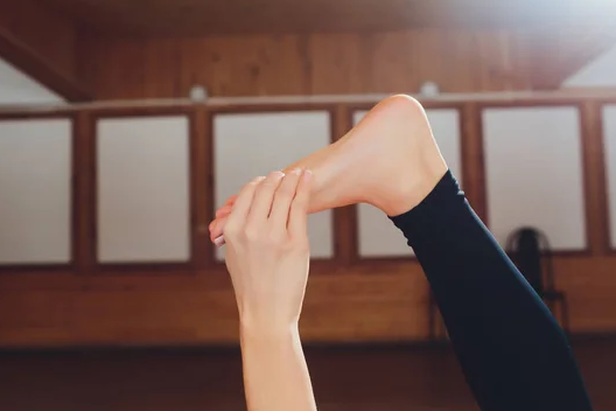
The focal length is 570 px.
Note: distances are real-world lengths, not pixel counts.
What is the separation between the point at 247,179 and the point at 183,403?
6.80ft

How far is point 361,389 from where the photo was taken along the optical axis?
111 inches

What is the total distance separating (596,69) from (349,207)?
6.54 ft

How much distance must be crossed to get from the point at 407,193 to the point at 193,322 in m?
3.80

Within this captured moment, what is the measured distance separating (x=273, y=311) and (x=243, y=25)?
3.57m

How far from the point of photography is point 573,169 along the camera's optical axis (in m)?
4.37

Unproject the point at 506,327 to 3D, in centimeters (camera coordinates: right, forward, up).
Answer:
(25, 72, -15)

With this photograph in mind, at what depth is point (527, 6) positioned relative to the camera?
367 cm

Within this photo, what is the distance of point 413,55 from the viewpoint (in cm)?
426

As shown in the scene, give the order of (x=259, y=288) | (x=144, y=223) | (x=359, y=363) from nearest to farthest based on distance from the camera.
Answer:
(x=259, y=288), (x=359, y=363), (x=144, y=223)

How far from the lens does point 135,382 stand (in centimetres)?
313

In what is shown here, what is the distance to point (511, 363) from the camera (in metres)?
0.71

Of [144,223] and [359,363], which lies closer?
[359,363]

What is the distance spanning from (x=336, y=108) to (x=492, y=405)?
3.69m

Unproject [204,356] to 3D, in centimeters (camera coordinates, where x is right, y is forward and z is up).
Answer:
(-74, 410, -108)

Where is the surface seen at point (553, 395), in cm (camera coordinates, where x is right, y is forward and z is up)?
(30, 71, -24)

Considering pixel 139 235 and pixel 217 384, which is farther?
pixel 139 235

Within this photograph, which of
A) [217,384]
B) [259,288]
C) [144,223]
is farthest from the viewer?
[144,223]

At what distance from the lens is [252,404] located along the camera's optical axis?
68 centimetres

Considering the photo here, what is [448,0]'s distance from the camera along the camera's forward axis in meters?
3.60

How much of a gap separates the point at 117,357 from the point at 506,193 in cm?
311

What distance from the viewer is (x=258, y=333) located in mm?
690

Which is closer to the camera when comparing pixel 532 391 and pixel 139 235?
pixel 532 391
